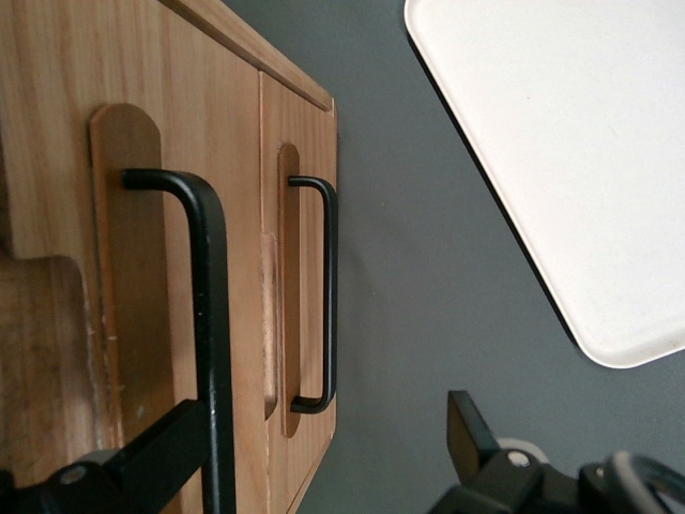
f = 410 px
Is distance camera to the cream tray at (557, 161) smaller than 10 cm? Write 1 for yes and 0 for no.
0

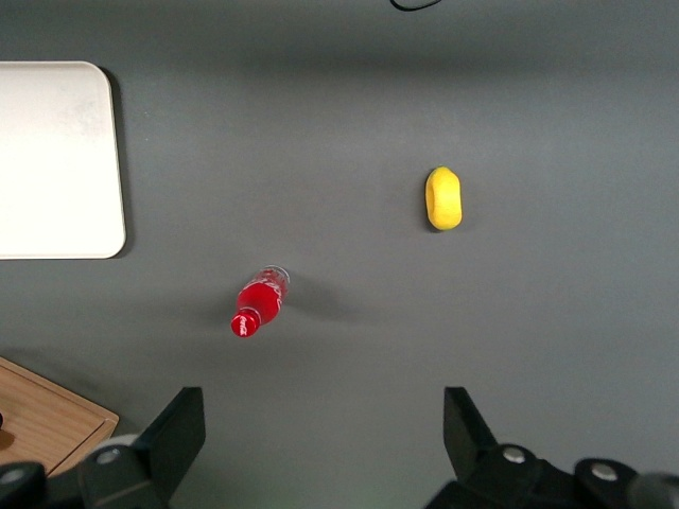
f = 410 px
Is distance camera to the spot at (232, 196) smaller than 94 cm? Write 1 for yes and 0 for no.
1

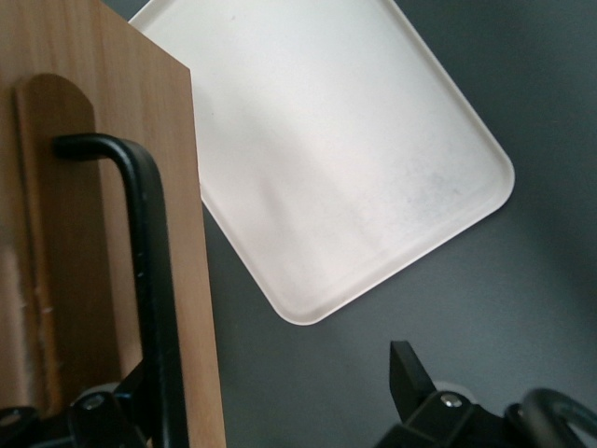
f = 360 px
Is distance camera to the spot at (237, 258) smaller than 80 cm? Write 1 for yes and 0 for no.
1

